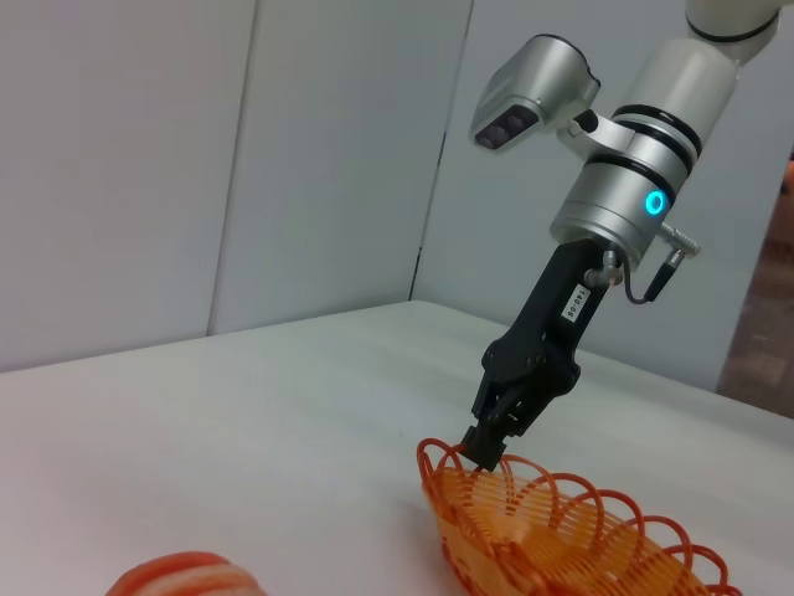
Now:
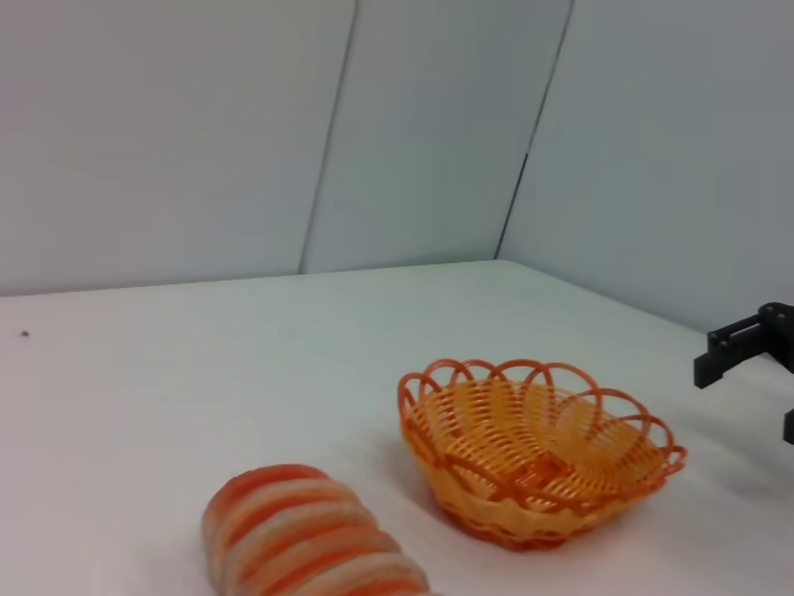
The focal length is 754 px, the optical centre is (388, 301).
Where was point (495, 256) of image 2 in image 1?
[409, 298]
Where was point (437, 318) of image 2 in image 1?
[350, 369]
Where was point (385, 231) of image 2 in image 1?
[294, 284]
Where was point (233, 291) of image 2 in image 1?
[138, 361]
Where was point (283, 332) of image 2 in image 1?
[190, 400]
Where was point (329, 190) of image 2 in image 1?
[232, 250]
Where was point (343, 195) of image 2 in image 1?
[247, 253]
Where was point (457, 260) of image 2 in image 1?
[370, 305]
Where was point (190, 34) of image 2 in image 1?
[73, 110]
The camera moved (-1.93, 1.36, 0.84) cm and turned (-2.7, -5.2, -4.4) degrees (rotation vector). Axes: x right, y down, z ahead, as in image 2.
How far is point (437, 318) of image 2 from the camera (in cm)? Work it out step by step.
In image 1: (350, 369)
Lens distortion: small
Without the rotation = (350, 369) rotated by (2.7, 5.2, 4.4) degrees = (415, 333)
Shift in x = 415 - 437 = -22 px
Pixels from centre = 415 - 388 = 27 px
Depth = (focal length * move right - pixels from centre * move ahead) / shift = (754 * (-1.93) - 27 * 0.84) / (-22) = (-1455.22 - 22.68) / (-22) = -1477.9 / (-22) = 67.2 cm
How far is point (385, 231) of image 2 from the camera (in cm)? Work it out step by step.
In image 1: (294, 284)
Lens distortion: small
Without the rotation = (294, 284) rotated by (2.7, 5.2, 4.4) degrees = (366, 244)
Shift in x = 366 - 385 = -19 px
Pixels from centre = 366 - 388 = -22 px
Depth = (focal length * move right - pixels from centre * move ahead) / shift = (754 * (-1.93) - (-22) * 0.84) / (-19) = (-1455.22 - (-18.48)) / (-19) = -1436.74 / (-19) = 75.6 cm
